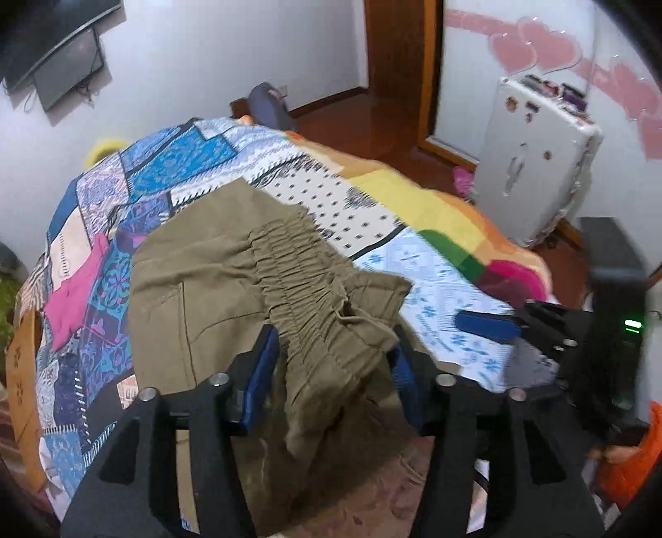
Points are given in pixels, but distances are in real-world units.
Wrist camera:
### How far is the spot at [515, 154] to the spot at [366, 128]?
It's about 110.9 centimetres.

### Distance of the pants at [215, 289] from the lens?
17.3 centimetres.

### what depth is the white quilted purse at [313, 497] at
I can't see the white quilted purse here.

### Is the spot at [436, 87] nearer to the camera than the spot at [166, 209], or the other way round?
The spot at [166, 209] sits closer.

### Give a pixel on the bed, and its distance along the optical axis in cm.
[418, 298], 21.7 centimetres

